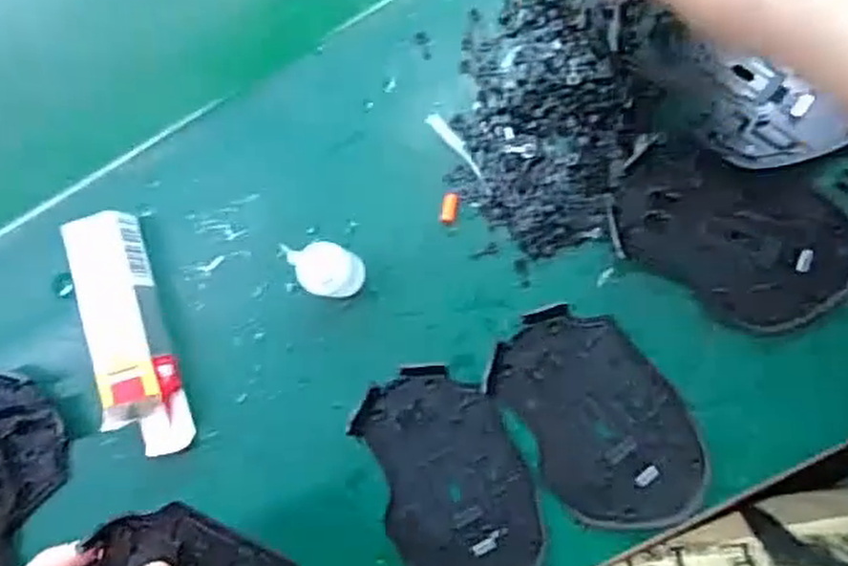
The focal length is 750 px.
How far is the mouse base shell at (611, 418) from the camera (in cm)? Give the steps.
Endpoints: (534, 312), (666, 529)
Physical span ≈ 12.2 cm
Span in the image = √((666 - 534)² + (529 - 312)²) = 254 px
Distance = focal length × physical span / span in the image = 750 × 12.2 / 254 = 36.0 cm
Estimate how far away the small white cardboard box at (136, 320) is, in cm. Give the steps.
Endpoints: (92, 214), (156, 458)
Physical span ≈ 12.9 cm
Span in the image = √((156 - 92)² + (458 - 214)²) = 252 px
Distance = focal length × physical span / span in the image = 750 × 12.9 / 252 = 38.4 cm
